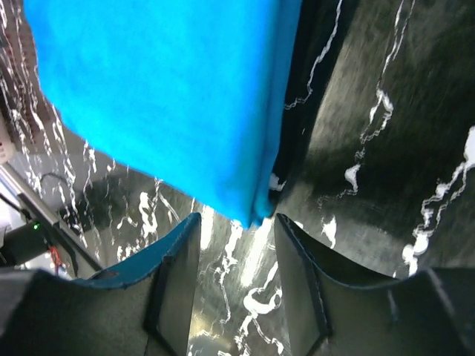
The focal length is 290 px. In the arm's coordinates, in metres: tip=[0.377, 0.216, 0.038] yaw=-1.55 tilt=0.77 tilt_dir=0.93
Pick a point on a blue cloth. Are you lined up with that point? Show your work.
Blue cloth: at (171, 85)
Spot straight below the gripper: (242, 215)
Gap right in the image ≈ -0.034 m
Gap up in the image ≈ 0.064 m
Image right, in the arm's axes = (cos(yaw), sin(yaw)) = (cos(-1.55), sin(-1.55)) = (0.021, -1.000)
Image up, in the arm's axes = (-sin(yaw), cos(yaw)) = (1.000, 0.021)
Move = gap right * image right + gap up * image up = -0.034 * (0.021, -1.000) + 0.064 * (1.000, 0.021) = (0.063, 0.035) m
New position = tip + move = (0.377, 0.216) + (0.063, 0.035) = (0.440, 0.251) m
Distance to move = sqrt(0.063^2 + 0.035^2) = 0.072 m
Lined up (within 0.02 m)? 0.072 >= 0.02, so no
